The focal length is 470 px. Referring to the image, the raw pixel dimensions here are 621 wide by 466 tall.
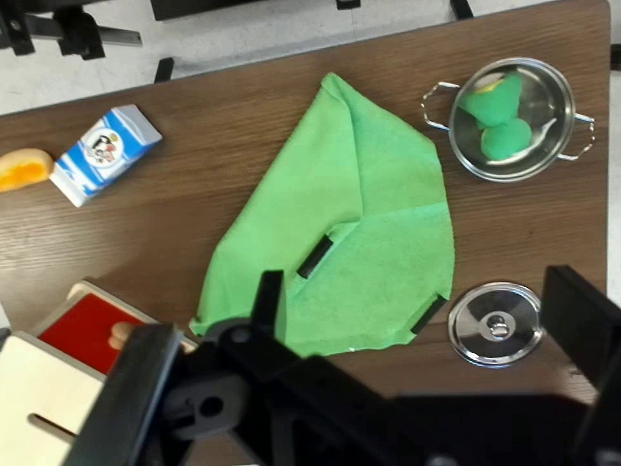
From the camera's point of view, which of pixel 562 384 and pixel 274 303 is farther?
pixel 562 384

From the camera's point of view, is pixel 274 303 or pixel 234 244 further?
pixel 234 244

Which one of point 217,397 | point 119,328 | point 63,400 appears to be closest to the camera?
point 217,397

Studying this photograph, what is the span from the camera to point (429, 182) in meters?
0.440

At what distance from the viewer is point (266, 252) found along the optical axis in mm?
473

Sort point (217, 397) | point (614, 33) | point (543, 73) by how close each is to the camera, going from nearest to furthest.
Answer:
point (217, 397) < point (543, 73) < point (614, 33)

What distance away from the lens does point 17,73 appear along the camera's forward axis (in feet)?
4.044

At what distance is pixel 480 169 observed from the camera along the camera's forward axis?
0.416 m

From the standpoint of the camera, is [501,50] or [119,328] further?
[119,328]

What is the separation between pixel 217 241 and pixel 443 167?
23.8 centimetres

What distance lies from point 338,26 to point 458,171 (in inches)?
30.47

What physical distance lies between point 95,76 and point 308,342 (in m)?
1.014

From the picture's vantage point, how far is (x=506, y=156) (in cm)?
41.3

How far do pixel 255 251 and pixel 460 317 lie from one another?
222 mm

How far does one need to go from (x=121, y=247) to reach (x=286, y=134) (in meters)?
0.215

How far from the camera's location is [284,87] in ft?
1.438

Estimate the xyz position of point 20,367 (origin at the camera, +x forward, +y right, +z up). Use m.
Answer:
(0.428, -0.252, -0.117)

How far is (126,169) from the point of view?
48.5 cm

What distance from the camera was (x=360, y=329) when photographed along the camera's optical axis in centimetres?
49.4

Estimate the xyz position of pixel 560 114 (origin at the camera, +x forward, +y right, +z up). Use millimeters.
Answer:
(396, 214, 102)

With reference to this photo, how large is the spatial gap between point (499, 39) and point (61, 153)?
1.396 ft

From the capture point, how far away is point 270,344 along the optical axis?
109 mm

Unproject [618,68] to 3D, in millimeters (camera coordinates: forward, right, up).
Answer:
(1026, 687, 368)
